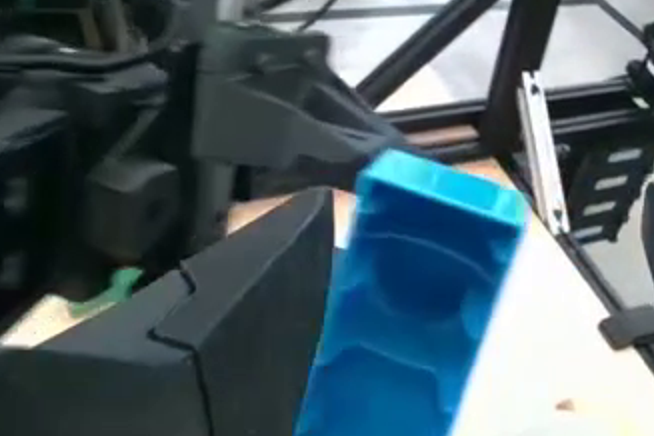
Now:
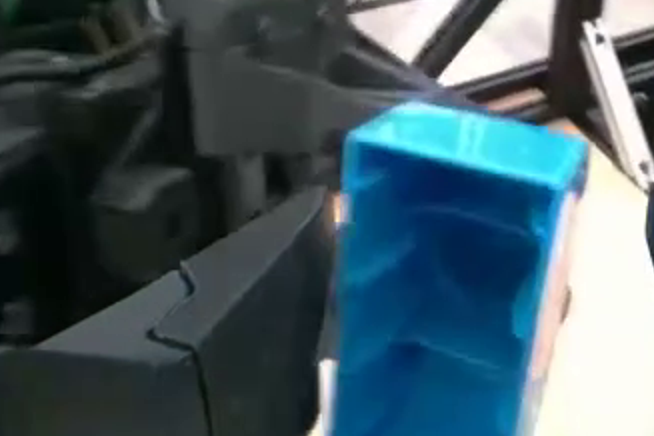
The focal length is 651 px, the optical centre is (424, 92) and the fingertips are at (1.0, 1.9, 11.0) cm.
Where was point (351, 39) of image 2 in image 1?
[327, 79]
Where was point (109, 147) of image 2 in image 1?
[111, 135]
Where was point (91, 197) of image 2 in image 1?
[87, 175]
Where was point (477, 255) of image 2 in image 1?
[428, 280]
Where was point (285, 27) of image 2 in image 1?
[278, 62]
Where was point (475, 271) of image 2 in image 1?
[422, 293]
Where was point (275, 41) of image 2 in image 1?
[268, 72]
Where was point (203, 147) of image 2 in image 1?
[195, 150]
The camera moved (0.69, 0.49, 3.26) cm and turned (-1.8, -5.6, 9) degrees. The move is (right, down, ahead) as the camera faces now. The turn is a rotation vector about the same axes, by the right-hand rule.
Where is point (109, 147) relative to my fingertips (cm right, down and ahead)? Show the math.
Match in image 1: (111, 135)
Lens distortion: small
Corrected for the turn = (111, 135) rotated by (1.8, 5.6, -9) degrees = (195, 155)
Disparity in x = 195 − 109 = 86 px
Pixels from centre = 195 − 424 = -229 px
Depth = (focal length × move right − pixels from centre × move ahead) / disparity = (651 × 0.69 − (-229) × 3.26) / 86 = (449.19 − (-746.54)) / 86 = 1195.73 / 86 = 13.9 cm
Right of the camera = (x − centre x) × depth / focal length = (109 − 424) × 13.9 / 651 = -6.7 cm
Down from the camera = (y − centre y) × depth / focal length = (147 − 92) × 13.9 / 651 = 1.2 cm
Offset = (right, down, depth) − fingertips = (-6.7, 1.2, 13.9) − (1.0, 1.9, 11.0) = (-7.7, -0.7, 2.9) cm
Between the fingers? no
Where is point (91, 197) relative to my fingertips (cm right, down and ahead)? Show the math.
Match in image 1: (87, 175)
Lens distortion: small
Corrected for the turn = (87, 175) rotated by (1.8, 5.6, -9) degrees = (180, 196)
Disparity in x = 180 − 91 = 89 px
Pixels from centre = 180 − 424 = -244 px
Depth = (focal length × move right − pixels from centre × move ahead) / disparity = (651 × 0.69 − (-244) × 3.26) / 89 = (449.19 − (-795.44)) / 89 = 1244.63 / 89 = 14.0 cm
Right of the camera = (x − centre x) × depth / focal length = (91 − 424) × 14.0 / 651 = -7.2 cm
Down from the camera = (y − centre y) × depth / focal length = (197 − 92) × 14.0 / 651 = 2.3 cm
Offset = (right, down, depth) − fingertips = (-7.2, 2.3, 14.0) − (1.0, 1.9, 11.0) = (-8.2, 0.4, 3.0) cm
Between the fingers? no
